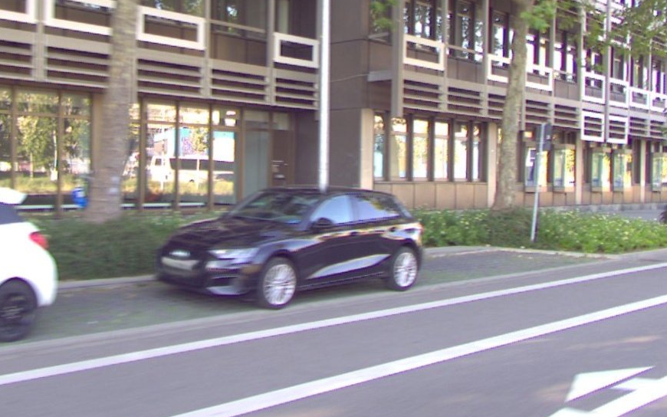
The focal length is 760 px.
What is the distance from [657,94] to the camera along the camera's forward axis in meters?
37.9

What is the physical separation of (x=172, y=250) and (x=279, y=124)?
15672 millimetres

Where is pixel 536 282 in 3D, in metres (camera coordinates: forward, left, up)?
(12.52, -3.04, -1.09)

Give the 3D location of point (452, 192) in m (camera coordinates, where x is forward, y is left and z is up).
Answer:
(26.53, -3.86, 0.55)

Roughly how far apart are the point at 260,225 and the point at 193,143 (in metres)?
18.6

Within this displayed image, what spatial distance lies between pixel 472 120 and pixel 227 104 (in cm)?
961

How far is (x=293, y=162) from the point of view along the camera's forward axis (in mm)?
24227

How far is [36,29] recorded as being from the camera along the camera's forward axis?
15.9 m

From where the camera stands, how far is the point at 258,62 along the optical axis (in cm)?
2274

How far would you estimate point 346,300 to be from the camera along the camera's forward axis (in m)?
10.3

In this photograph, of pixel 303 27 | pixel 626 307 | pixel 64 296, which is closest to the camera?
pixel 64 296

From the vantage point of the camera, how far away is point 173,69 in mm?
18806

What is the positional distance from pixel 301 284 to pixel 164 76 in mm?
10717

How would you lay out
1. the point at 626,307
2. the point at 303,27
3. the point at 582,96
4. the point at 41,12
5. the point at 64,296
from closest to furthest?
1. the point at 64,296
2. the point at 626,307
3. the point at 41,12
4. the point at 303,27
5. the point at 582,96

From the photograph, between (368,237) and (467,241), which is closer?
(368,237)

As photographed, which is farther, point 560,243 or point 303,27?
point 303,27

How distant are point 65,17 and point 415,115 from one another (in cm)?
1174

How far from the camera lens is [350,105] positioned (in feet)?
75.2

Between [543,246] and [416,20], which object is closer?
[543,246]

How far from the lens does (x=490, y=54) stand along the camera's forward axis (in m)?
26.1

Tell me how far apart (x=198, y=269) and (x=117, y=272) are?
205 cm

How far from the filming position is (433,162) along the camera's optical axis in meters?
26.0

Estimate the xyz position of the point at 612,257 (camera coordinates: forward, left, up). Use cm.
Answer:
(1689, -558, -96)
